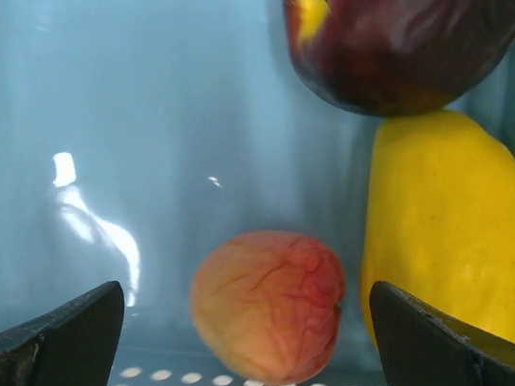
If you flipped this picture across its vertical axis, on which side of the orange-peach fruit at pixel 269,304 would the dark red apple be: right or left?
Options: right | left
left
If the items were listed from top to bottom as they appear in the image, would the dark red apple come before the orange-peach fruit at pixel 269,304?
Options: yes | no
yes
To slide the dark red apple toward the centre of the photo, which side of it should I push, right or left?
Options: right | left
right
For a loop over y counting down from height-1 in top-left-origin pixel coordinates, which is reached first, the orange-peach fruit at pixel 269,304 or the dark red apple?
Options: the dark red apple | the orange-peach fruit
the orange-peach fruit
